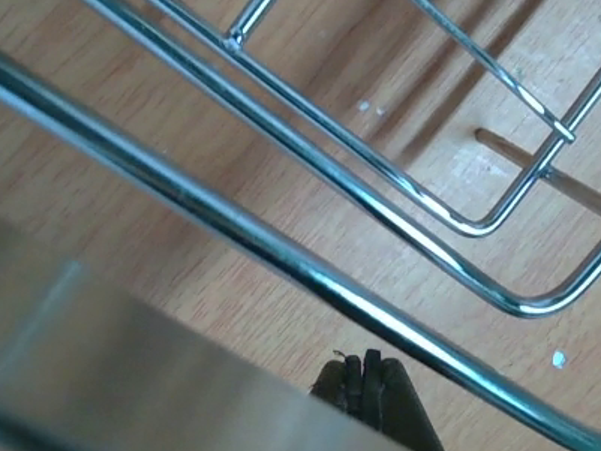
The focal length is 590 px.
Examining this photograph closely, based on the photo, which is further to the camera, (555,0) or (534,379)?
(534,379)

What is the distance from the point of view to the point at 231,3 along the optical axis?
0.124m

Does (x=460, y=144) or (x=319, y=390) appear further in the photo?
(x=460, y=144)

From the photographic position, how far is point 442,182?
0.142 metres

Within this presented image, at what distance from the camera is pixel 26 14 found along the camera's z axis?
0.121 meters

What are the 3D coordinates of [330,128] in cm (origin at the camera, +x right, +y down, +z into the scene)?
(0.7, -2.2, 12.9)

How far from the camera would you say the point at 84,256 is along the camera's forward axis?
0.139 metres

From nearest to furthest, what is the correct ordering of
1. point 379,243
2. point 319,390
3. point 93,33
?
point 319,390, point 93,33, point 379,243

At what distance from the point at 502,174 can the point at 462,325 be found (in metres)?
0.042

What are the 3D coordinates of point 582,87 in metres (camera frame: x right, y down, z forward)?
(0.070, -0.034, 0.138)

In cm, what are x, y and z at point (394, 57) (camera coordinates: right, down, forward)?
(2.2, -3.9, 13.1)

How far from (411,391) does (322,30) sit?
0.082 meters

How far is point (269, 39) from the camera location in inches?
5.00

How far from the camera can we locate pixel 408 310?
15.4cm

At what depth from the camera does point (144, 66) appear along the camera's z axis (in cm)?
12.6

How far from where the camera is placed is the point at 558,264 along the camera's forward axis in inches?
6.06

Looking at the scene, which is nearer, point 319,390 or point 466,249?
point 319,390

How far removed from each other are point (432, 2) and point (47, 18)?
3.22 inches

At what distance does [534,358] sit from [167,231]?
0.106 m

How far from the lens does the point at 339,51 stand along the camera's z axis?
130mm

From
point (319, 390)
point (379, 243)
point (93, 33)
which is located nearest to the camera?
point (319, 390)

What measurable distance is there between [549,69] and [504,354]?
0.078 m
